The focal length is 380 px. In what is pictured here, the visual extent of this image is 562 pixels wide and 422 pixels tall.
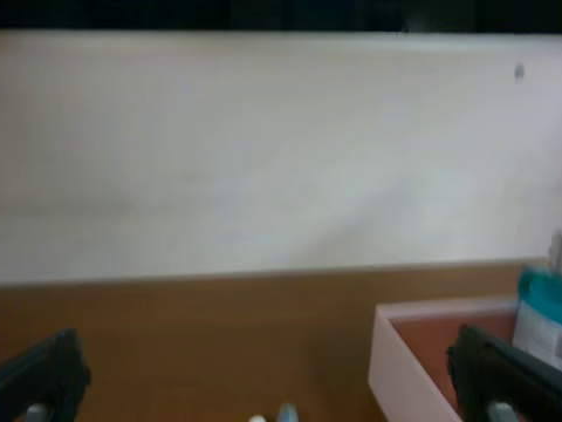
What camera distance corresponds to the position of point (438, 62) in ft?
1.938

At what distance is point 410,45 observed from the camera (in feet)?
1.887

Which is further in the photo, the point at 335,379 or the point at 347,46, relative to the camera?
the point at 347,46

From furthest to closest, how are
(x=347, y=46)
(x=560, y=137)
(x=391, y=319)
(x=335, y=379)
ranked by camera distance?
(x=560, y=137), (x=347, y=46), (x=335, y=379), (x=391, y=319)

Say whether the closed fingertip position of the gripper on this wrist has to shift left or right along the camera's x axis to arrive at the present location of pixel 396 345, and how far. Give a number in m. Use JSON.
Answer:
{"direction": "right", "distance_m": 0.104}

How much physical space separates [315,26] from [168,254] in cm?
42.6

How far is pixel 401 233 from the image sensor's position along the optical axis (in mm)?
672

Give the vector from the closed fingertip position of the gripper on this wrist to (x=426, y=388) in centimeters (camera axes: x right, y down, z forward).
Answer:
(11.2, 9.8, 18.8)

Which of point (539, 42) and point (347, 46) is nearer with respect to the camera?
point (347, 46)

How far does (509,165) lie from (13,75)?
2.579ft

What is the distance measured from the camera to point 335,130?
60.0cm

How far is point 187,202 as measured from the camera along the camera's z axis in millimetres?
597

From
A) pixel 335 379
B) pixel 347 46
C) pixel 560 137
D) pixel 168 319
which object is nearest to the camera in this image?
pixel 335 379

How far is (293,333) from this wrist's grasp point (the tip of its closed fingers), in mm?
412

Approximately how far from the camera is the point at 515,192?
68.1cm

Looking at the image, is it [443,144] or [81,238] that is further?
[443,144]

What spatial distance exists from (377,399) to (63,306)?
43.9cm

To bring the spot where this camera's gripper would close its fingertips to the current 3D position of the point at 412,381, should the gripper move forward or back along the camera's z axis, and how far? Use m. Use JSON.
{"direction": "forward", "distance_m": 0.211}

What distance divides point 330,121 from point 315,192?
11.6cm

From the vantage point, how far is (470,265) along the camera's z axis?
0.695 m

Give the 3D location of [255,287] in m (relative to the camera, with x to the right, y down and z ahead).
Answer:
(-0.040, 0.122, 0.603)

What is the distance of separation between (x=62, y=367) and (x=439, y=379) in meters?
0.417

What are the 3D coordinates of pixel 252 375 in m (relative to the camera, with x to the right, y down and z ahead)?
(-0.031, 0.180, 0.413)

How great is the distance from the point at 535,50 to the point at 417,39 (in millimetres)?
200

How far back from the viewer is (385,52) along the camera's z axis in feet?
1.881

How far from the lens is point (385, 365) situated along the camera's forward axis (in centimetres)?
35.9

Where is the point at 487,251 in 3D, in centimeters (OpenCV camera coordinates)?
(38.2, 7.5, 70.8)
